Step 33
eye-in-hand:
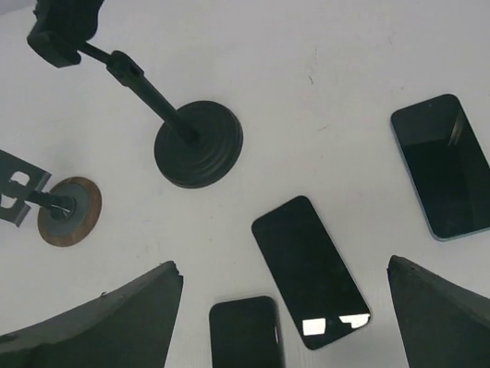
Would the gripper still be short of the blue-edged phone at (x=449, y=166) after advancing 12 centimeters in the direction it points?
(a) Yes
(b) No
a
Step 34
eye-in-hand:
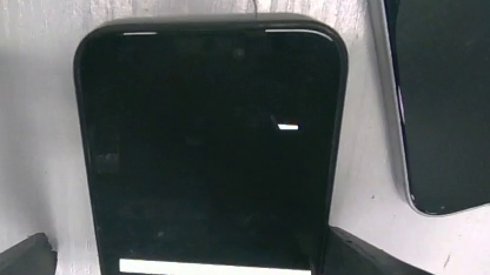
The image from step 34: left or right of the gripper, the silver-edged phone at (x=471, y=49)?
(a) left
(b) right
b
